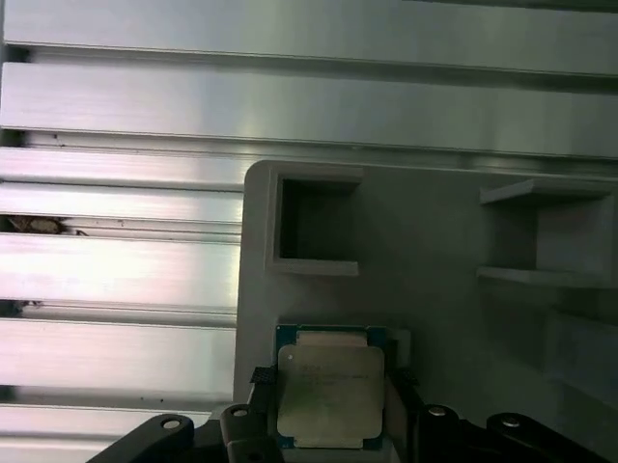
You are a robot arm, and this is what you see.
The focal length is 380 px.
- the cpu at (328, 391) depth (from camera): 6in
- distance from camera to the spot at pixel (121, 302): 7in
- estimated depth of the spot at pixel (225, 105): 7in
- the spot at pixel (595, 420) distance to camera: 7in
- depth at the spot at pixel (121, 338): 7in
- distance from camera to the spot at pixel (87, 57): 7in
- the spot at pixel (415, 181) to the cpu at (328, 391) dist: 4in
